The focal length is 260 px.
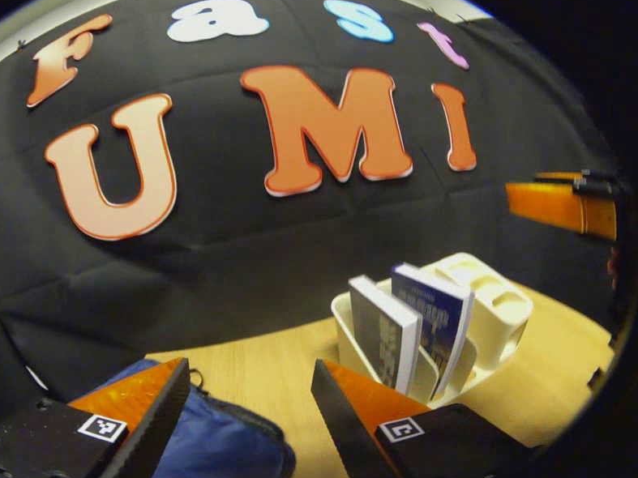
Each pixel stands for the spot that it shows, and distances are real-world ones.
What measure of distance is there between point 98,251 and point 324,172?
1.795 feet

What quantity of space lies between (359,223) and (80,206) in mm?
637

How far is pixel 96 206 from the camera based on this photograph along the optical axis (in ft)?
1.304

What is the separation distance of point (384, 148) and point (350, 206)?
0.170 meters

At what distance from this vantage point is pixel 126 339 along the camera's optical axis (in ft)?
1.726

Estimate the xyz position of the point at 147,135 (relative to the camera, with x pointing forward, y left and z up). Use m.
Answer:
(0.385, 0.312, 0.242)

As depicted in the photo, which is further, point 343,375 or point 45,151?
point 45,151

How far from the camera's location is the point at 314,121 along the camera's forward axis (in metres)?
0.474

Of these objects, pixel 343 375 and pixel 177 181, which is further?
pixel 177 181

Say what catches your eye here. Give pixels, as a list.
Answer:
- dark-covered book (383, 335)
- cream bookshelf (489, 310)
- blue-covered book (432, 318)
- blue schoolbag (209, 465)

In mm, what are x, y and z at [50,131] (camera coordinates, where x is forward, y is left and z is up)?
(287, 552, 307)

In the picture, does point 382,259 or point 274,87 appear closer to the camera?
point 274,87

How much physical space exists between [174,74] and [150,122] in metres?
0.129

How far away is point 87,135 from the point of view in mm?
334

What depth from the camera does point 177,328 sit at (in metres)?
0.567

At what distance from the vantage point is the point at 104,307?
1.539 feet

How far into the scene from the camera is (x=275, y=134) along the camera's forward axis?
46.6 centimetres

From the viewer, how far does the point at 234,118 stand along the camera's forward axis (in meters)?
0.431
